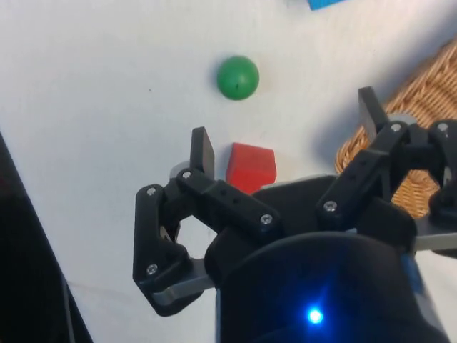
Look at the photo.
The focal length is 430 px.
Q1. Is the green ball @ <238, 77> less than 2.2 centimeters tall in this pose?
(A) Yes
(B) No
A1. (B) No

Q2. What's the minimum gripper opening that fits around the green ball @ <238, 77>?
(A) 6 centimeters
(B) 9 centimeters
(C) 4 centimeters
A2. (C) 4 centimeters

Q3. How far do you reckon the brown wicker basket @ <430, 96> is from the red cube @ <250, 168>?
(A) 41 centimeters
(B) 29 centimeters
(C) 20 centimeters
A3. (C) 20 centimeters

